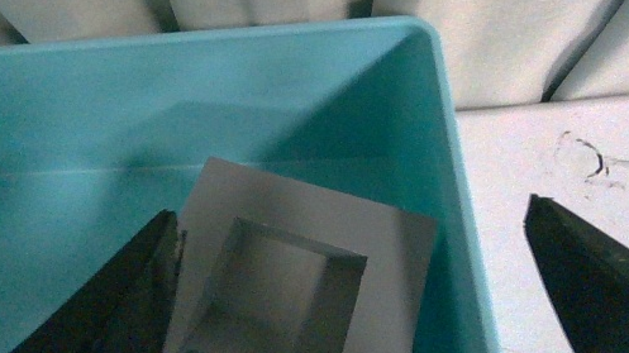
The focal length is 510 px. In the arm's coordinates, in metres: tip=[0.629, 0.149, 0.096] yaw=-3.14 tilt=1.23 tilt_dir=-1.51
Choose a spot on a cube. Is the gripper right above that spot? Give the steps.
Cube: at (290, 300)
Spot straight below the gripper: (347, 327)
Offset right in the picture: about -0.019 m
Offset up in the picture: about 0.010 m
Picture right, in the arm's axes = (cos(yaw), sin(yaw)) = (cos(-3.14), sin(-3.14)) = (-1.000, -0.002)
Picture up, in the arm's axes = (-sin(yaw), cos(yaw)) = (0.002, -1.000)
Move = offset right * picture right + offset up * picture up = -0.019 * (-1.000, -0.002) + 0.010 * (0.002, -1.000) = (0.019, -0.010) m
Target = tip + move = (0.629, 0.149) + (0.019, -0.010) = (0.648, 0.139) m
Distance to move = sqrt(0.019^2 + (-0.010)^2) = 0.021 m
Lined up (within 0.02 m)? 0.021 >= 0.02, so no
